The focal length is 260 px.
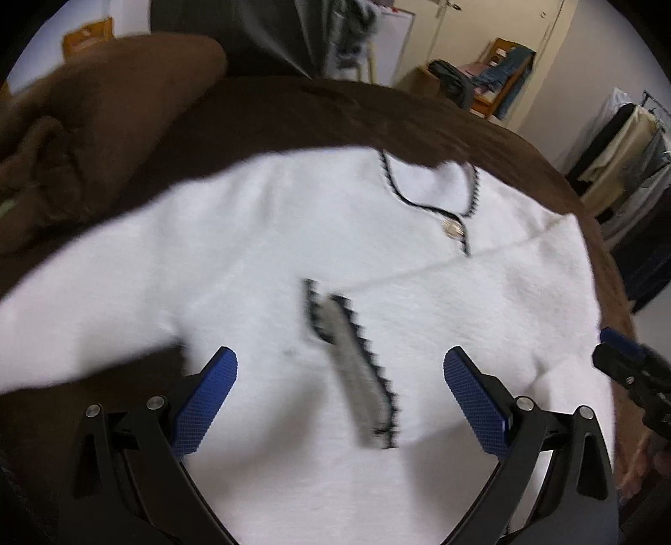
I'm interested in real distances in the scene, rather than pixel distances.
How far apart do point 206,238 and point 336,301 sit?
0.12 meters

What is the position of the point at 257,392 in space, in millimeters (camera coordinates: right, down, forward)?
(-50, 73, 148)

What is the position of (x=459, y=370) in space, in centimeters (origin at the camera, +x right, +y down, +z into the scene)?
(5.1, 3.8, 9.2)

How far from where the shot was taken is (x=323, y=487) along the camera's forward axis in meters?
0.12

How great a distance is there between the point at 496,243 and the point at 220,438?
1.052 ft

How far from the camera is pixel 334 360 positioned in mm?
169

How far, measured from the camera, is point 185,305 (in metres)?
0.16

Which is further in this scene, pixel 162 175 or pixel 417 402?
pixel 162 175

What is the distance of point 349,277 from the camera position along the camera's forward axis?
0.658 ft

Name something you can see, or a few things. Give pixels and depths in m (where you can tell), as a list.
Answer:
- brown blanket (269, 113): 0.324 m
- white cardigan (260, 235): 0.203 m
- brown pillow (105, 105)

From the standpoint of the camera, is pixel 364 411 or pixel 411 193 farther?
pixel 411 193

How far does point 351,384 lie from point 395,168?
0.793ft

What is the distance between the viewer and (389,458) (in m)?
0.14

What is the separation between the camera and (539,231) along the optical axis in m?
0.28

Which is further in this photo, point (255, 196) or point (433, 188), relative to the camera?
point (433, 188)

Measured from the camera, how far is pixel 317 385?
159 millimetres

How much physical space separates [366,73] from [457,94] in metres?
0.45

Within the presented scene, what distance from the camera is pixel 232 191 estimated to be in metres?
0.22
